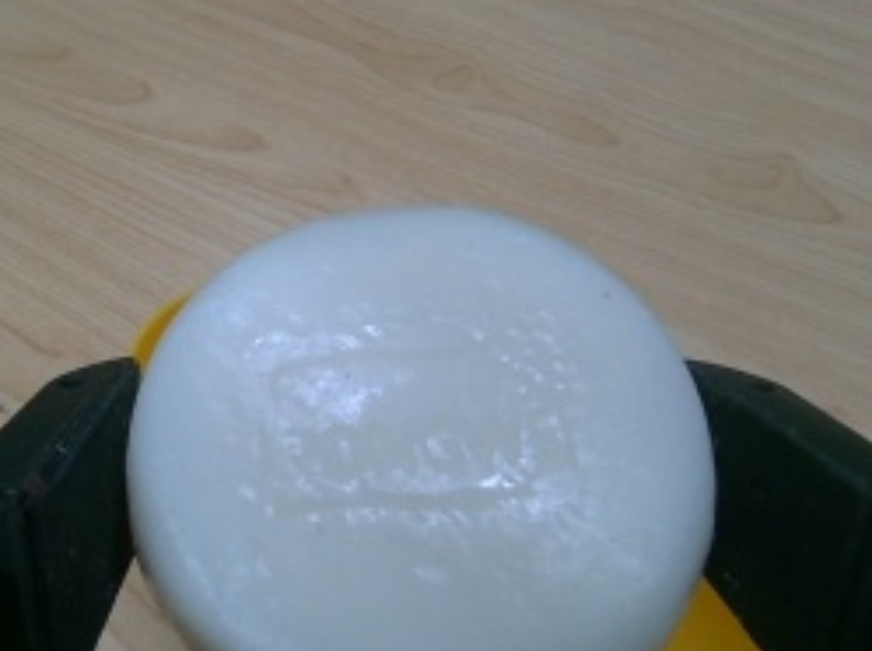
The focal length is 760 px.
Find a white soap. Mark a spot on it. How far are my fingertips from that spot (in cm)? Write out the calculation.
Where the fingertips would meet: pixel (402, 425), depth ≈ 11.2 cm
White soap: pixel (421, 470), depth ≈ 7.5 cm
Forward = object depth - fingertip depth = 7.5 - 11.2 = -3.7 cm
Right of the fingertips ≈ -0.1 cm
Down from the fingertips ≈ 0.2 cm
Distance = sqrt(forward^2 + right^2 + down^2) = sqrt((-3.7)^2 + (-0.1)^2 + 0.2^2) = 3.7 cm
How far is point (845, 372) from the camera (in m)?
0.196
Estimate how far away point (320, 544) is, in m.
0.073
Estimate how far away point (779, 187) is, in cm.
22.7
